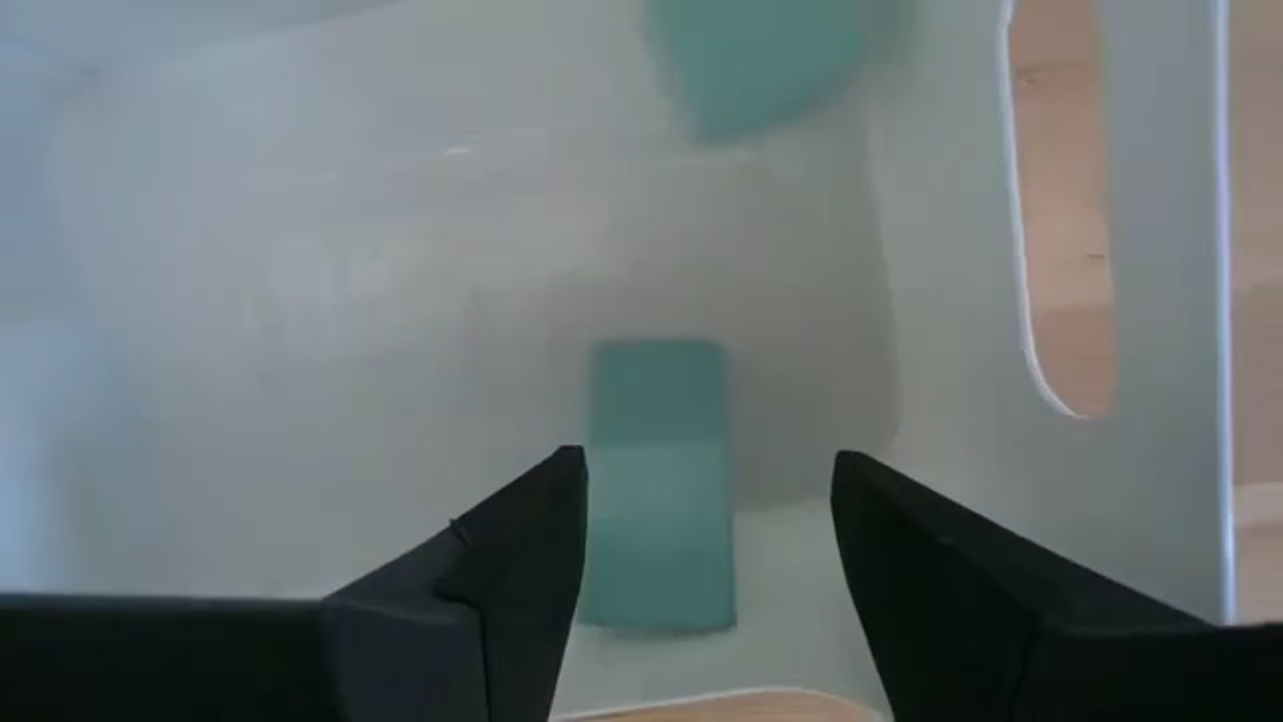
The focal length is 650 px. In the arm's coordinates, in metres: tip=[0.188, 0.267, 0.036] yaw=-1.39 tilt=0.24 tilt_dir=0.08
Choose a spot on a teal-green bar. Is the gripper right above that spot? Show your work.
Teal-green bar: pixel (658, 482)
Spot straight below the gripper: (688, 432)
Offset right in the picture ~ -0.007 m
Offset up in the picture ~ -0.012 m
Picture right, in the arm's axes = (cos(yaw), sin(yaw)) = (cos(-1.39), sin(-1.39)) = (0.180, -0.984)
Picture up, in the arm's axes = (-sin(yaw), cos(yaw)) = (0.984, 0.180)
Move = offset right * picture right + offset up * picture up = -0.007 * (0.180, -0.984) + (-0.012) * (0.984, 0.180) = (-0.013, 0.005) m
Goal = tip + move = (0.188, 0.267) + (-0.013, 0.005) = (0.175, 0.272) m
Length of the move = sqrt((-0.013)**2 + 0.005**2) = 0.014 m
Lined up (within 0.02 m)? 0.014 < 0.02, so yes
